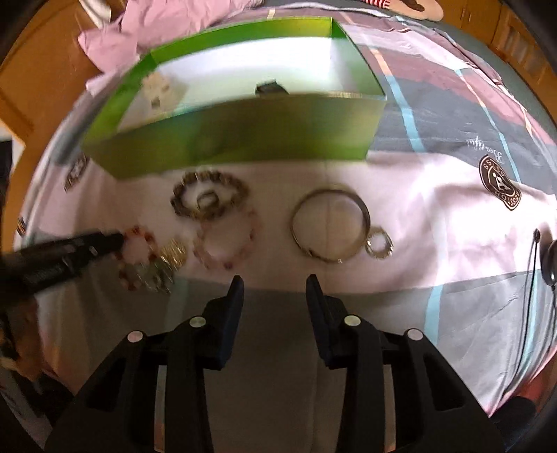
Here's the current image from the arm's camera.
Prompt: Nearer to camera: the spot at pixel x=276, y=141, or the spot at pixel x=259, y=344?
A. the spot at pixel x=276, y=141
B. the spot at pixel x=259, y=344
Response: B

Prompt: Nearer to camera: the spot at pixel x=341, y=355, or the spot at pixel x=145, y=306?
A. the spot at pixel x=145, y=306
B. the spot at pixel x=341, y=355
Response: B

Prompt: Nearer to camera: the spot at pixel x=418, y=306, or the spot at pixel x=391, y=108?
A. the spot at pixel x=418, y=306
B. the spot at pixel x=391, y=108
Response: A

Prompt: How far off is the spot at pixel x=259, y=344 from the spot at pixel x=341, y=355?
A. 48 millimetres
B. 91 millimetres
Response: B

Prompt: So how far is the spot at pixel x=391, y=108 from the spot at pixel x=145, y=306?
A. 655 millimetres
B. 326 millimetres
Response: B

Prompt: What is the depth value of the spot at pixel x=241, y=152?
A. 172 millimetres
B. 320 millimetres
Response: A

